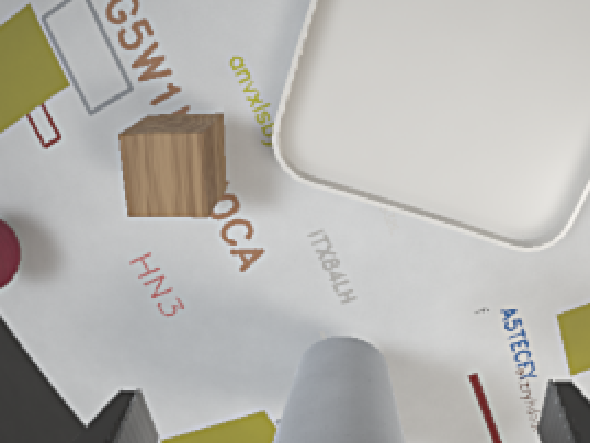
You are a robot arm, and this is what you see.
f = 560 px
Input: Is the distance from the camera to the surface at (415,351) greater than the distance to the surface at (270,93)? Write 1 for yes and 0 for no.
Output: 1
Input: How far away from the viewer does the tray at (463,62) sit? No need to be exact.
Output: It's roughly 235 millimeters from the lens.
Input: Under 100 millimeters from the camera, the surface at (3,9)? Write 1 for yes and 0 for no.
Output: 0
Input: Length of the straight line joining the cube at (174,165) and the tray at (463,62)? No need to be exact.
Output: Around 133 millimeters, point to point.
